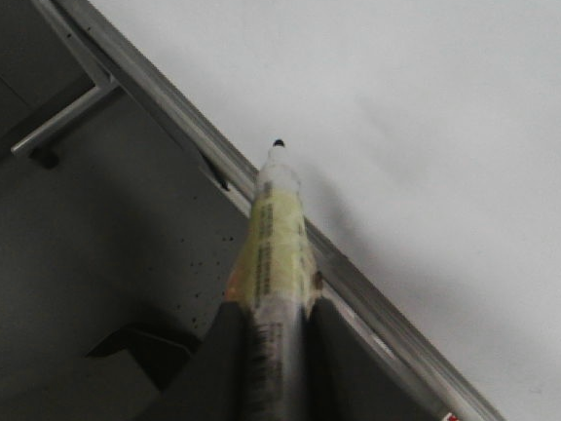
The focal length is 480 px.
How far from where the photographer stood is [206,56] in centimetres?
28.5

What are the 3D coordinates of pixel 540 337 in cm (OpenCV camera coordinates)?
(11.3, 5.5, 21.0)

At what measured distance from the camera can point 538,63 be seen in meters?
0.18

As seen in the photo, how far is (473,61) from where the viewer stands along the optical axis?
195 mm

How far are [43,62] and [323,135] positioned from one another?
1.13 meters

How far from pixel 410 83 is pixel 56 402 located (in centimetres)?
67.8

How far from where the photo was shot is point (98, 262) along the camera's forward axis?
1.18 m

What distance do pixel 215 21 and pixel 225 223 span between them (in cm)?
93.0

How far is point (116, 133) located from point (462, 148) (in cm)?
121.4

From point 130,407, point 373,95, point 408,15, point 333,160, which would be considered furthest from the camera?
point 130,407

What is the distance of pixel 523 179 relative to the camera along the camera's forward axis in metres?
0.20

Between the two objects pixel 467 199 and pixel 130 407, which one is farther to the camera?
pixel 130 407

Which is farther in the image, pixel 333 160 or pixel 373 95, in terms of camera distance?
pixel 333 160

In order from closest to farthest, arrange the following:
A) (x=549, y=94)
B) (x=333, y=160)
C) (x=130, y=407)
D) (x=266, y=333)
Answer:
(x=266, y=333), (x=549, y=94), (x=333, y=160), (x=130, y=407)

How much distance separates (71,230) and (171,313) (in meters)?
0.35

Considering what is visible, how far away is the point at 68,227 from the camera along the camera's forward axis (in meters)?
1.22

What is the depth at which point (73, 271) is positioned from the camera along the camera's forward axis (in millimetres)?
1179

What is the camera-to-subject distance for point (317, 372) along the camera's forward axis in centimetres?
9.2

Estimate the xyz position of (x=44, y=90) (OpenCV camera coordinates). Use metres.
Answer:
(-0.596, -0.303, 1.210)

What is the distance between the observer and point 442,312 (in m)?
0.24

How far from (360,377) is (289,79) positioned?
0.20 m

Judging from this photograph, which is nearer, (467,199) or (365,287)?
(467,199)

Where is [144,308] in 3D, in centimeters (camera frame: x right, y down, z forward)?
(-32.1, 23.1, 112.9)
